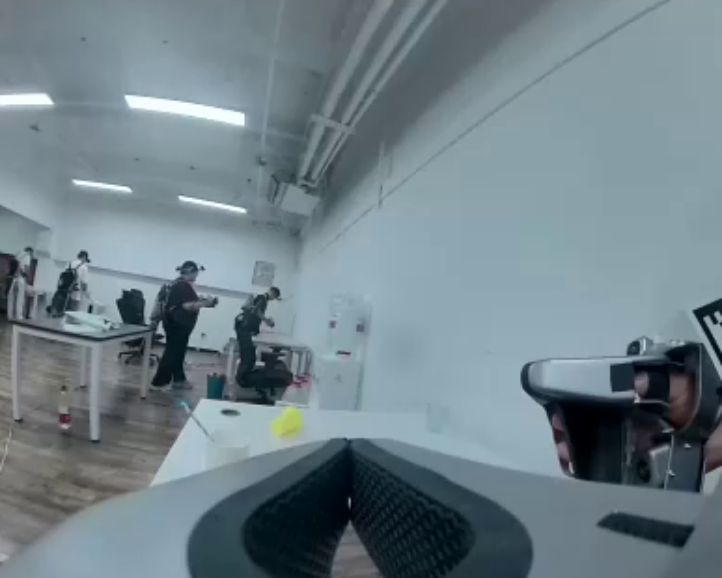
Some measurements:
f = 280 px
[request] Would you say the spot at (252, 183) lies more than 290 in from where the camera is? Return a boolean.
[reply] false
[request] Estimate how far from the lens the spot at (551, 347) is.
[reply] Somewhere near 78.0 cm.
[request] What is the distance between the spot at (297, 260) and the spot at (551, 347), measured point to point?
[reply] The distance is about 550.7 cm.
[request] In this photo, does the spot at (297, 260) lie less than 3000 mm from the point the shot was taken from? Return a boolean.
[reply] false
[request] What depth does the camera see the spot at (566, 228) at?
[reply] It's about 80.6 cm away.
